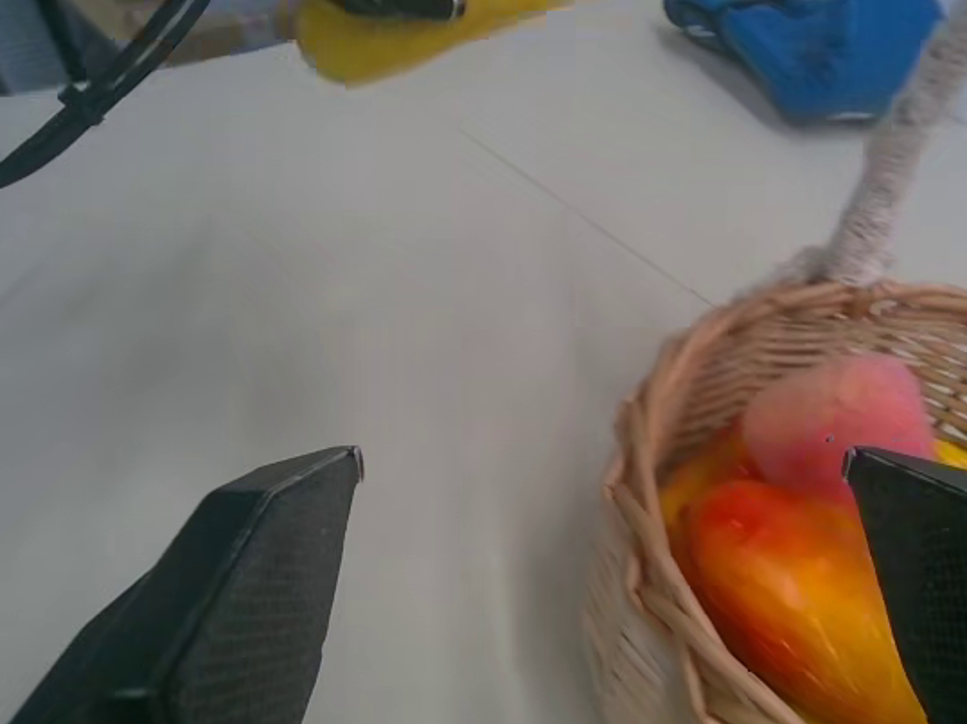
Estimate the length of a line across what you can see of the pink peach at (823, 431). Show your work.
Actual span ≈ 5.8 cm
Edge pixels: (752, 461), (921, 391)
Apparent span = √((921 - 752)² + (461 - 391)²) = 183 px
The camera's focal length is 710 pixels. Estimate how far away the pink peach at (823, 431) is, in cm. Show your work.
Depth = focal length · actual span / apparent span = 710 · 5.8 / 183 = 22.5 cm
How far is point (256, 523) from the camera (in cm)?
6.9
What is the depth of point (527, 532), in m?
0.289
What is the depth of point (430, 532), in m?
0.285
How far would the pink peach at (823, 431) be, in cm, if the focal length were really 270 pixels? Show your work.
Depth = focal length · actual span / apparent span = 270 · 5.8 / 183 = 8.6 cm
